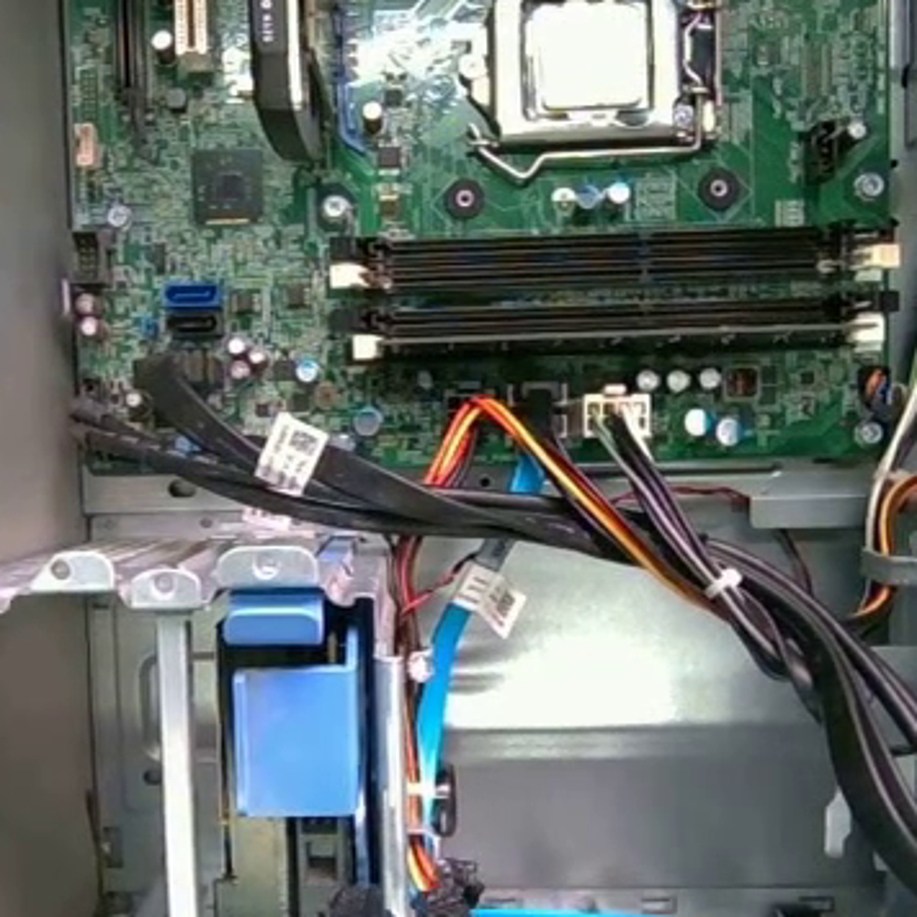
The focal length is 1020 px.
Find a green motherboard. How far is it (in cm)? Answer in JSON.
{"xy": [189, 207], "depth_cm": 31.0}
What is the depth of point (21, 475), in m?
0.272
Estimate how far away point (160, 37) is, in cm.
30.3
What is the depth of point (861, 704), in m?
0.228
